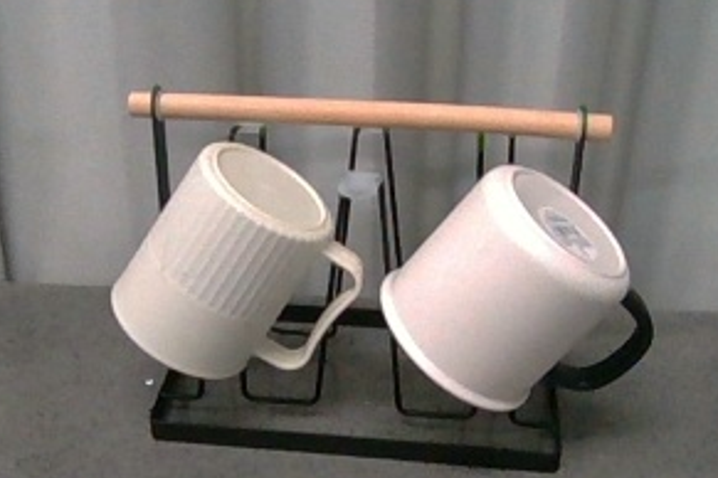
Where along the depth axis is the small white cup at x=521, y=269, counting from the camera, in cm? 43.9 cm
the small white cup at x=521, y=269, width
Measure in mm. 114 mm
